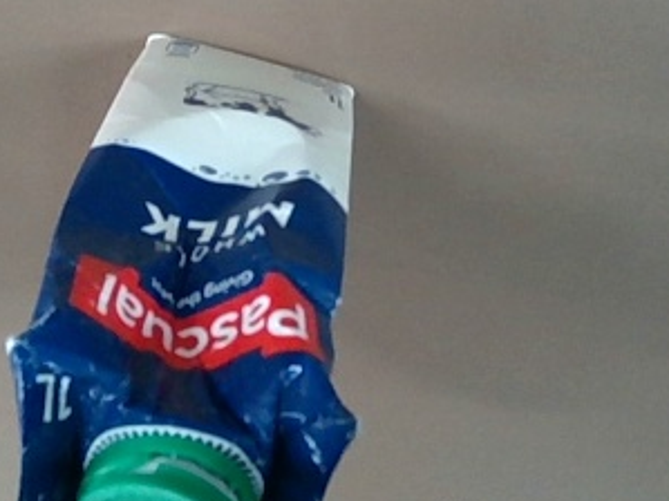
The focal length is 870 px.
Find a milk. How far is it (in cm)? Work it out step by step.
Location: (193, 392)
Opposite edges: (7, 348), (357, 422)
Size in the image = √((357 - 7)² + (422 - 348)²) = 358 px
Physical size ≈ 5.9 cm
Distance from the camera = focal length × physical size / size in the image = 870 × 5.9 / 358 = 14.3 cm
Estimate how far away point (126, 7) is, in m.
0.300
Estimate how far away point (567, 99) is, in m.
0.302
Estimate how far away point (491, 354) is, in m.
0.351
